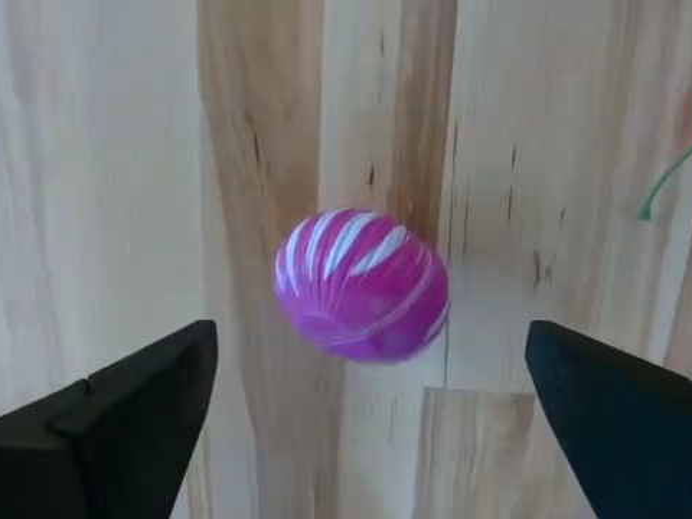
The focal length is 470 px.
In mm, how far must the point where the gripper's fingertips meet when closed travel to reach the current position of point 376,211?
70

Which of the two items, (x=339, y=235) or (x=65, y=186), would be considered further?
(x=65, y=186)

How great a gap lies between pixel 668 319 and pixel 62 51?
0.780 ft

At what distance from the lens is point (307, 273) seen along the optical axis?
13.9 cm

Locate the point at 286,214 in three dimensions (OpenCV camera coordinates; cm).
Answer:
(-2.2, -1.7, 17.2)

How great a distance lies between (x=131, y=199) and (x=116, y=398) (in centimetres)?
12.6

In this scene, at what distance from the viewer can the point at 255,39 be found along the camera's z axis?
0.158 m

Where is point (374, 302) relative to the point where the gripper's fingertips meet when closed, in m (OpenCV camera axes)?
(-0.001, -0.008, 0.026)

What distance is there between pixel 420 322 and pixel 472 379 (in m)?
0.057

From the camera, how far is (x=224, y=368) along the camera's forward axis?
0.190m

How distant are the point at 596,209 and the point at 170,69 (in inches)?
6.13

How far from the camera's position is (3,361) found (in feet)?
0.648

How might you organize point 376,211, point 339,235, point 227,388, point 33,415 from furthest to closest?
point 227,388
point 376,211
point 339,235
point 33,415

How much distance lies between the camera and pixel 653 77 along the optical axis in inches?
5.90

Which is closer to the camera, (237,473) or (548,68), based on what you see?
(548,68)

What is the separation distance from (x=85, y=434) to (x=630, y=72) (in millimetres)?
175

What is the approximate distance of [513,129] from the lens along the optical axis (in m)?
0.158

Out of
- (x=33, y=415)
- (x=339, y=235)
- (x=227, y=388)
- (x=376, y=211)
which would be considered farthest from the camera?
(x=227, y=388)

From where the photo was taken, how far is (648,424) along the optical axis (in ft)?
0.239

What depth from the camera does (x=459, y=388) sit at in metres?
0.184

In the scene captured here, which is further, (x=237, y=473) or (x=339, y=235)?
(x=237, y=473)

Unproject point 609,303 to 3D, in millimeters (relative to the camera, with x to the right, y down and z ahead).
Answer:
(95, 16, 169)

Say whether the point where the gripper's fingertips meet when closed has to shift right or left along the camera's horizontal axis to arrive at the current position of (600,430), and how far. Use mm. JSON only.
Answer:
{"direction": "right", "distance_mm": 37}

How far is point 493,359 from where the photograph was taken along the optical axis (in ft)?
0.588

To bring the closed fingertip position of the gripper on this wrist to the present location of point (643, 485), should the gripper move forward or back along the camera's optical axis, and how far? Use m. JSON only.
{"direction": "back", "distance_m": 0.035}

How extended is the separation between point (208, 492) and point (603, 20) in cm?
23.7

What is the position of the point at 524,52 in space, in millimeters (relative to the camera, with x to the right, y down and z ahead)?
(58, -67, 151)
